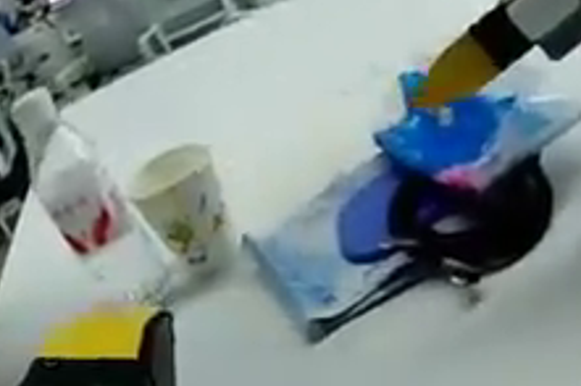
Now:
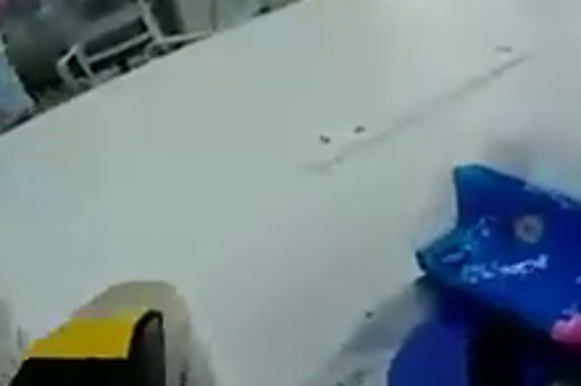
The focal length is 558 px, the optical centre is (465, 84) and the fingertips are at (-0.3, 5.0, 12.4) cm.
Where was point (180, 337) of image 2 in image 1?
[204, 177]
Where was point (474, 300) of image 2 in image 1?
[400, 162]
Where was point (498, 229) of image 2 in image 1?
[428, 117]
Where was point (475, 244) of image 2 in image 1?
[414, 127]
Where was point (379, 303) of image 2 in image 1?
[352, 169]
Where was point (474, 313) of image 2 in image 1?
[403, 172]
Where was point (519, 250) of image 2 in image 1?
[439, 131]
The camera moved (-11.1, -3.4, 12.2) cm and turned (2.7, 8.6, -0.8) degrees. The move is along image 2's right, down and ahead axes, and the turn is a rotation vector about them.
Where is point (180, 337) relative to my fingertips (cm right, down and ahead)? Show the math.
Match in image 1: (204, 177)
Lens distortion: too large to triangulate
Depth: about 20.0 cm
Right of the camera: about -12.4 cm
Down from the camera: about 11.0 cm
From the fingertips = (right, down, depth) - fingertips = (-12.4, 11.0, 20.0) - (-0.3, 5.0, 12.4) = (-12.1, 6.0, 7.6) cm
Between the fingers? no
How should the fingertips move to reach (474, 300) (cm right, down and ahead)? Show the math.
Match in image 1: (400, 162)
Lens distortion: small
With the camera's turn undone = (400, 162) rotated by (-2.7, -8.6, 0.8) degrees = (311, 190)
Disparity in x = 311 - 474 = -163 px
Pixels from centre = 311 - 465 = -154 px
Depth = (focal length * move right - pixels from centre * move ahead) / disparity = (558 * (-11.1) - (-154) * 12.2) / (-163) = (-6193.8 - (-1878.8)) / (-163) = -4315 / (-163) = 26.5 cm
Right of the camera: about 0.4 cm
Down from the camera: about 10.8 cm
From the fingertips = (right, down, depth) - fingertips = (0.4, 10.8, 26.5) - (-0.3, 5.0, 12.4) = (0.7, 5.8, 14.1) cm
Between the fingers? no
